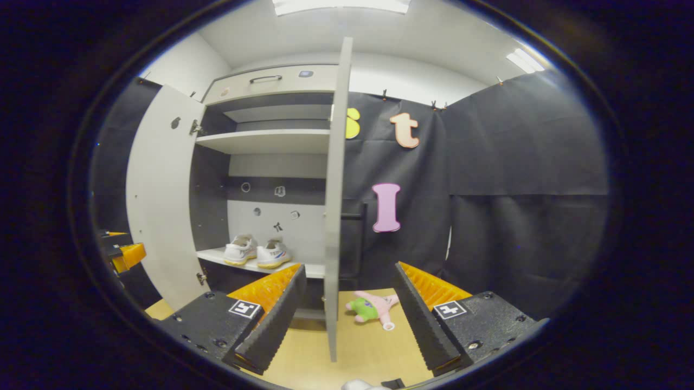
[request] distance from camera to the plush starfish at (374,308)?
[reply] 59.3 cm
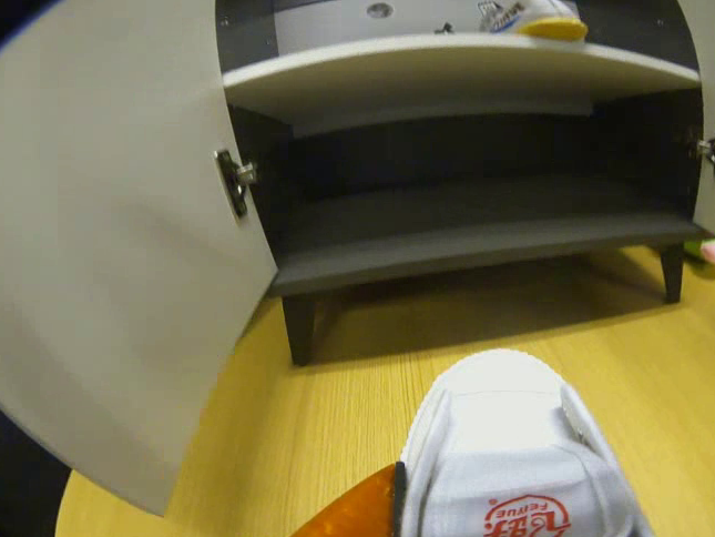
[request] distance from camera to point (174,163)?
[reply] 19.6 cm
